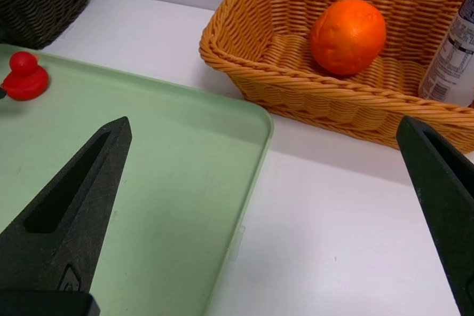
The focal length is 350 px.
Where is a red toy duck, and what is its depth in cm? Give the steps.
Pixel: (27, 80)
Endpoints: (19, 100), (34, 56)
Size in the image = √((34 - 19)² + (100 - 56)²) = 46 px
Real size ≈ 5.1 cm
Distance = focal length · real size / size in the image = 350 · 5.1 / 46 = 38.8 cm
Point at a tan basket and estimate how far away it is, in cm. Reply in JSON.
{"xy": [254, 38], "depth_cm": 39.6}
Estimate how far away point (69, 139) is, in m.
0.350
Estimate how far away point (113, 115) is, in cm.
36.7
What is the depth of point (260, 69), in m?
0.284
